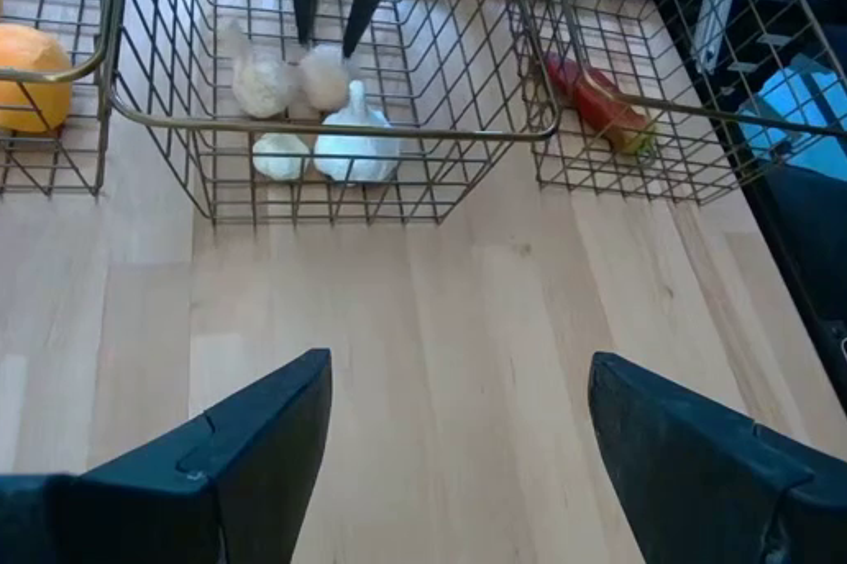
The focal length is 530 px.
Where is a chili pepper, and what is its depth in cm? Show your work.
Position in the image: (609, 115)
Edge pixels: (549, 52), (646, 150)
Apparent size = sqrt((646 - 549)^2 + (150 - 52)^2) = 138 px
True size ≈ 11.9 cm
Distance = focal length * true size / apparent size = 530 * 11.9 / 138 = 45.7 cm
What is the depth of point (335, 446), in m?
0.296
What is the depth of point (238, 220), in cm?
34.1
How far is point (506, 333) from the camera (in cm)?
35.3
